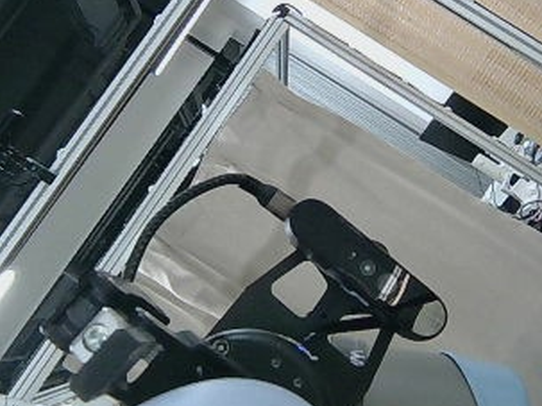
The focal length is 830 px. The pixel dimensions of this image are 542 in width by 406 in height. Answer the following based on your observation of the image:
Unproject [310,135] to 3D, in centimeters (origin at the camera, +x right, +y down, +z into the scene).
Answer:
(9.7, -16.7, 201.5)

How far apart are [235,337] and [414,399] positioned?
13.5 cm

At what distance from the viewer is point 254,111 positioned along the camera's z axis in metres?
2.023

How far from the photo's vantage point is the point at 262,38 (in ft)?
6.829

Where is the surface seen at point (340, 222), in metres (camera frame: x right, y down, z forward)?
(0.032, 0.009, 0.374)

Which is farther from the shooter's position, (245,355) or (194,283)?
(194,283)

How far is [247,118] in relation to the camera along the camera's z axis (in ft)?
6.623

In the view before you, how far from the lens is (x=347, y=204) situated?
195.9 cm

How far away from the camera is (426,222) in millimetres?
1951

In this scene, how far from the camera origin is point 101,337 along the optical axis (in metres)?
0.274

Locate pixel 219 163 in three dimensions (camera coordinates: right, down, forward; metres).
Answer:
(-0.124, -0.095, 1.987)

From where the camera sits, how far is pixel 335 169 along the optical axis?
1.988 meters

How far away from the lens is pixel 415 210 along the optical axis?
1960mm

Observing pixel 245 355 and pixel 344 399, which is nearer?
pixel 245 355

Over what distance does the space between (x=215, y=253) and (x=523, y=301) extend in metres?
0.725

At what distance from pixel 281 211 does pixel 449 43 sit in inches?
63.93

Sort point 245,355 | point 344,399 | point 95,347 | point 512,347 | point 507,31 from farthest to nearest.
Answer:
point 512,347 → point 507,31 → point 344,399 → point 245,355 → point 95,347

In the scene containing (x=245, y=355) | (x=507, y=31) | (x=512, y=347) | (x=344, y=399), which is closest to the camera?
(x=245, y=355)

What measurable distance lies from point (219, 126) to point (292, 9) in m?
0.357

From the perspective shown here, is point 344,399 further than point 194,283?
No

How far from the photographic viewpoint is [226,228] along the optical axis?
198.9cm

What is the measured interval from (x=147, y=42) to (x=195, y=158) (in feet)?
2.087

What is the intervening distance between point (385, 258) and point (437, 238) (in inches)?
63.12
